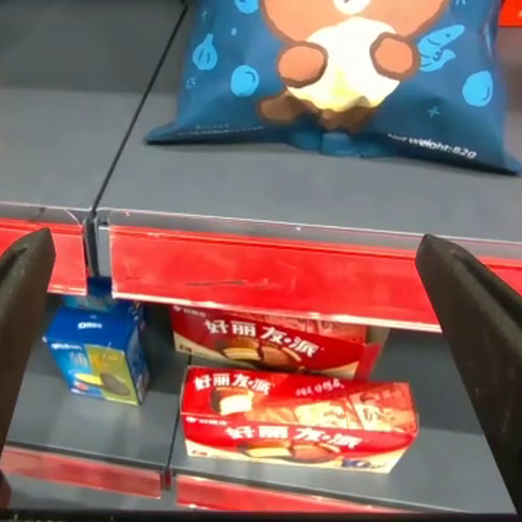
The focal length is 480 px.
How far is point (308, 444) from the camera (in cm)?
48.2
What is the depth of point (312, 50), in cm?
24.7
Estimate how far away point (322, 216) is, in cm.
24.4
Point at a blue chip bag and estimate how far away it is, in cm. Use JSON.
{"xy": [363, 79], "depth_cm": 25.2}
